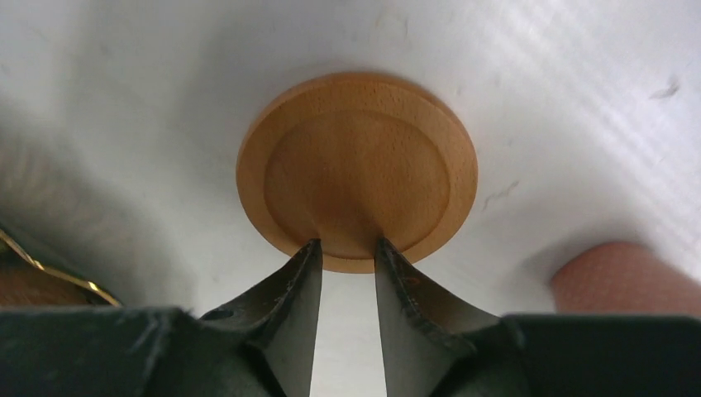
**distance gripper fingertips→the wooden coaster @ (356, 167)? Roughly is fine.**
4 centimetres

